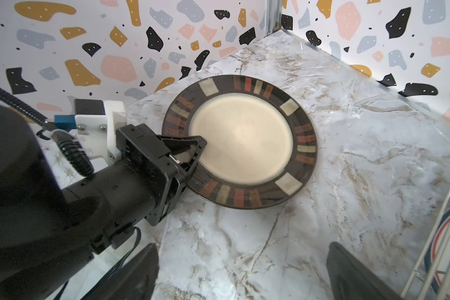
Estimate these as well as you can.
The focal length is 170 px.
Euclidean distance to the dark-rimmed beige plate at (241, 144) from fingertips: 7.5 inches
